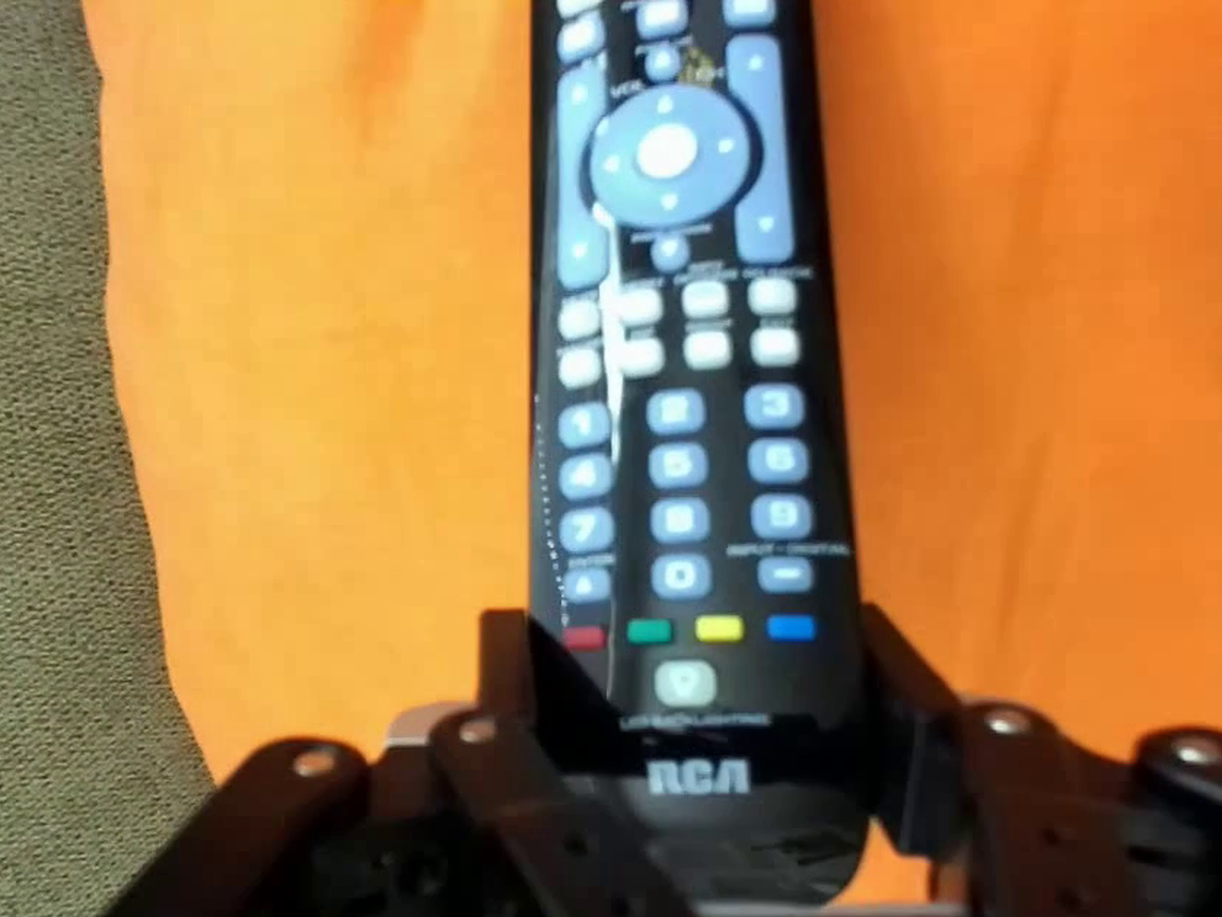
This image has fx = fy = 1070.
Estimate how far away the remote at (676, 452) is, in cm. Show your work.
True size ≈ 4.5 cm
Endpoints: (531, 460), (844, 444)
Size in pixels = √((844 − 531)² + (460 − 444)²) = 313 px
Depth = focal length × true size ÷ size in pixels = 1070 × 4.5 ÷ 313 = 15.4 cm
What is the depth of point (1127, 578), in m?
0.212
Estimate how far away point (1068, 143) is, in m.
0.195
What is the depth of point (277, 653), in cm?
32.4
